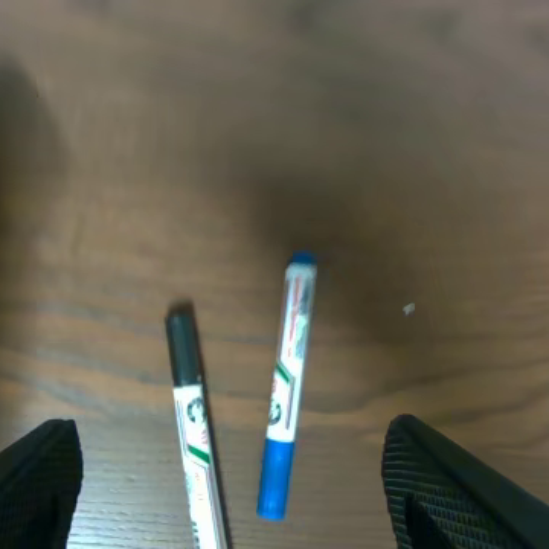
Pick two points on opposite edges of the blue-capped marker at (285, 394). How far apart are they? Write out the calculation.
Real size ≈ 14.0 cm
Opposite edges: (270, 519), (303, 251)
Apparent size = sqrt((303 - 270)^2 + (519 - 251)^2) = 270 px
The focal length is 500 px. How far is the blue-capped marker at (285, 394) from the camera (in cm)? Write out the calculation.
Depth = focal length * real size / apparent size = 500 * 14.0 / 270 = 25.9 cm
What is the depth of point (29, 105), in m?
0.28
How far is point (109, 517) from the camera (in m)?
0.25
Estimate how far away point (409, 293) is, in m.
0.29
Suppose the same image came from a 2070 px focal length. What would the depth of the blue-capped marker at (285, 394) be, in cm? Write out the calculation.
Depth = focal length * real size / apparent size = 2070 * 14.0 / 270 = 107.3 cm
